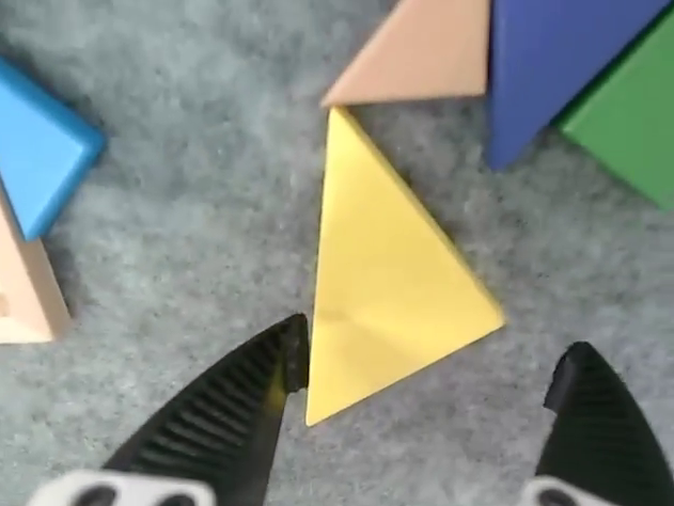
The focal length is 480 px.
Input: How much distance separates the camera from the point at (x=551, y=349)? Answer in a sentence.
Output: The point at (x=551, y=349) has a depth from the camera of 0.147 m.
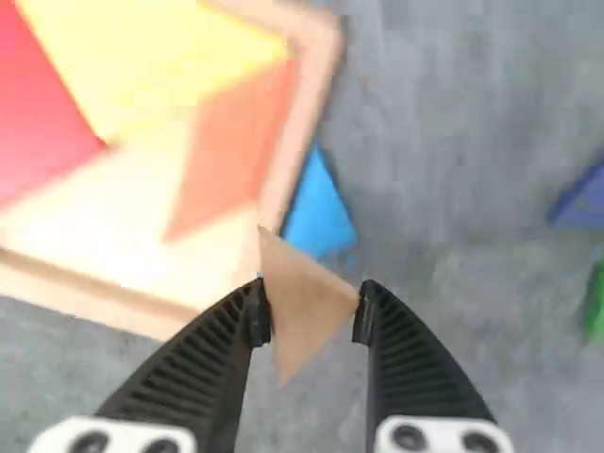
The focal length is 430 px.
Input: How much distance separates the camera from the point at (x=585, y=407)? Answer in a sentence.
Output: The point at (x=585, y=407) has a depth from the camera of 0.192 m.
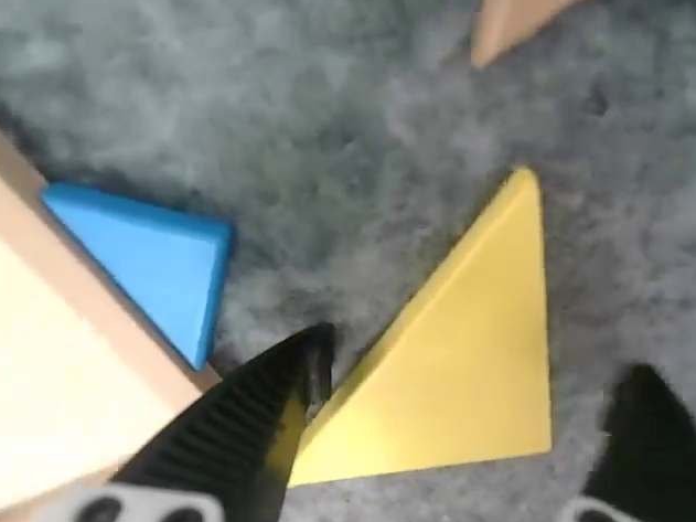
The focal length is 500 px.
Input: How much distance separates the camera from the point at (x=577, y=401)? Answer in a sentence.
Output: The point at (x=577, y=401) has a depth from the camera of 0.127 m.
